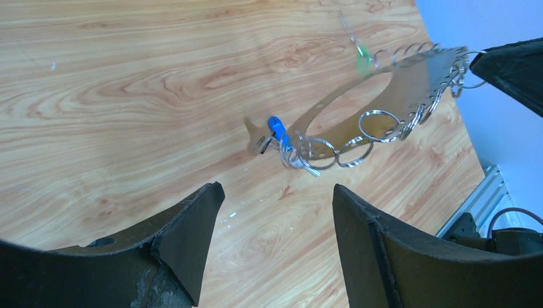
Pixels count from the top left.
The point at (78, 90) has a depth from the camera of 25 cm.
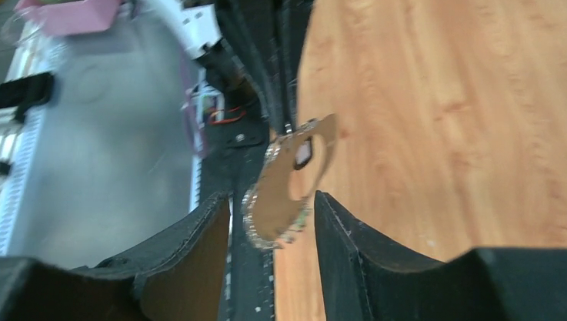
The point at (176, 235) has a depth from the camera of 9 cm.
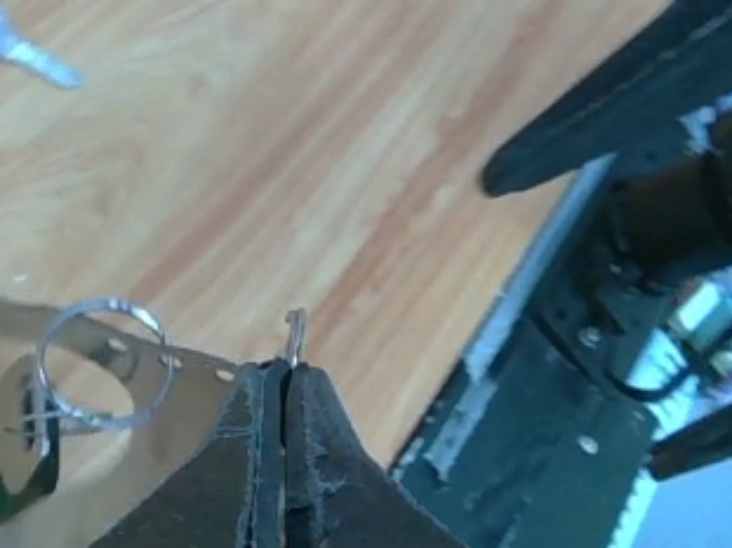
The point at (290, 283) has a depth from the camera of 42 cm.
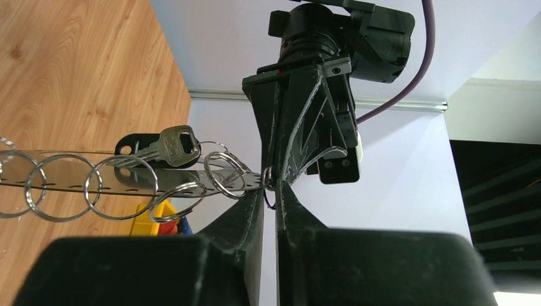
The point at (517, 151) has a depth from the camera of 197 cm.
